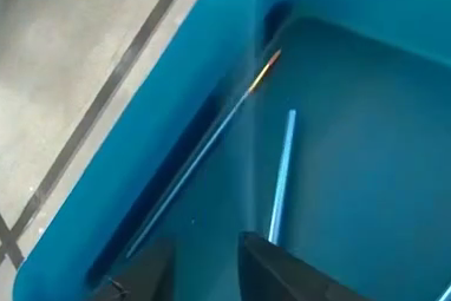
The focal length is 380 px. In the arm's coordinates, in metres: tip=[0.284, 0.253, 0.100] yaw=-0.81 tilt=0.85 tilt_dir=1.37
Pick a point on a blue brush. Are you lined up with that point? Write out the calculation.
Blue brush: pixel (274, 229)
Spot straight below the gripper: (310, 271)
Gap right in the image ≈ -0.016 m
Gap up in the image ≈ 0.024 m
Image right, in the arm's axes = (cos(yaw), sin(yaw)) = (cos(-0.81), sin(-0.81)) = (0.689, -0.724)
Image up, in the arm's axes = (-sin(yaw), cos(yaw)) = (0.724, 0.689)
Move = gap right · image right + gap up · image up = -0.016 · (0.689, -0.724) + 0.024 · (0.724, 0.689) = (0.006, 0.028) m
New position = tip + move = (0.284, 0.253) + (0.006, 0.028) = (0.290, 0.281) m
Length of the move = √(0.006² + 0.028²) = 0.029 m
Lined up (within 0.02 m)? 0.029 ≥ 0.02, so no
